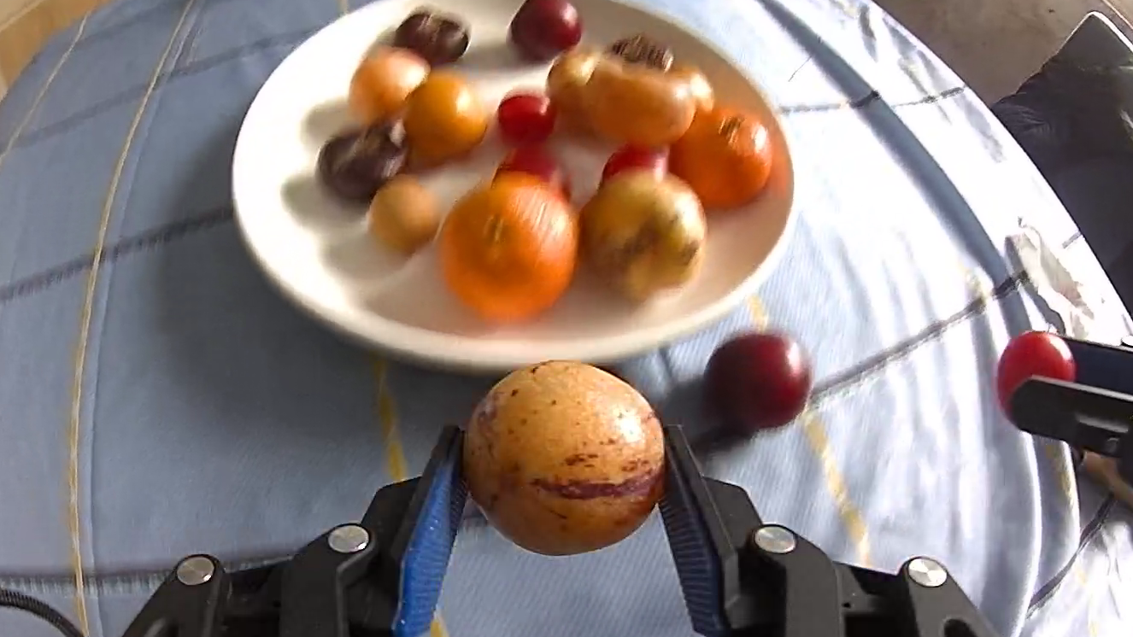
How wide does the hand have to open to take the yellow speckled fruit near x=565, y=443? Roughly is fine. 4cm
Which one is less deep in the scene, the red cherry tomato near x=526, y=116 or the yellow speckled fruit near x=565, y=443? the yellow speckled fruit
